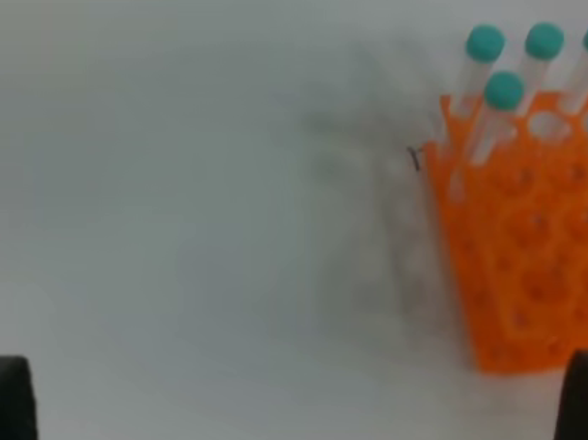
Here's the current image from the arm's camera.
<question>How far off is point <159, 198> from whoever took this picture (cm)? Reply in plain English.</question>
<answer>From the lens, point <159, 198> is about 55.1 cm away.</answer>
<question>Can you tell how far the table at pixel <100, 215> is from the camera (cm)? Reply in plain English.</question>
<answer>The z-distance from the camera to the table at pixel <100, 215> is 53.9 cm.</answer>
<question>Depth of the rack at pixel <581, 257> from the viewer (cm)? Reply in plain English.</question>
<answer>The rack at pixel <581, 257> appears at a camera distance of 49.5 cm.</answer>
<question>Determine the distance from point <159, 198> to the rack at pixel <581, 257>. Use cm. Reply in plain English.</question>
<answer>A string stretched from point <159, 198> to the rack at pixel <581, 257> would measure 25.8 cm.</answer>
<question>point <145, 185> vs point <206, 406>, which is further away
Reply in plain English.</question>
<answer>For point <145, 185> versus point <206, 406>, the deeper object is point <145, 185>.</answer>
<question>the depth at point <230, 439> (cm)? Reply in plain English.</question>
<answer>Looking through the camera, point <230, 439> is about 46.3 cm away.</answer>
